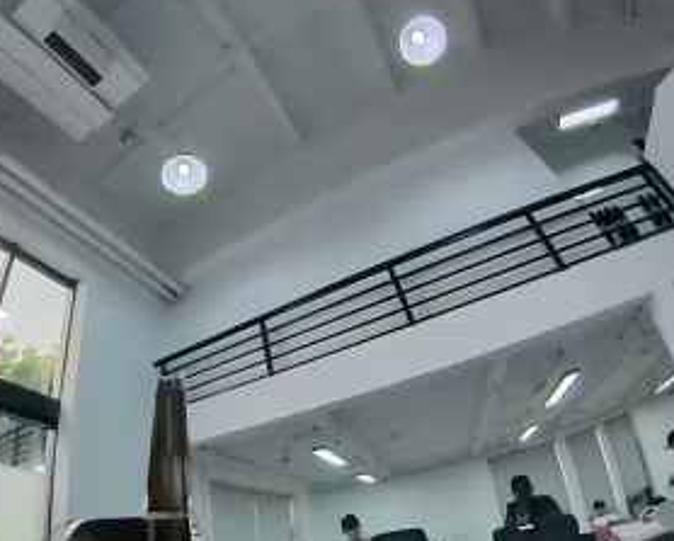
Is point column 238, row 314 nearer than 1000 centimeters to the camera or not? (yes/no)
yes
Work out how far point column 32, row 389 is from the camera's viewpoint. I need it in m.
~2.614 meters
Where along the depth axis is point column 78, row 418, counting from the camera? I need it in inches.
~105.5 inches
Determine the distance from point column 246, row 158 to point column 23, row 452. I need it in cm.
~465.2 centimeters
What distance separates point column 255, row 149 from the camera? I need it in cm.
~517.5 centimeters
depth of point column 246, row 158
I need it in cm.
~521.8 centimeters
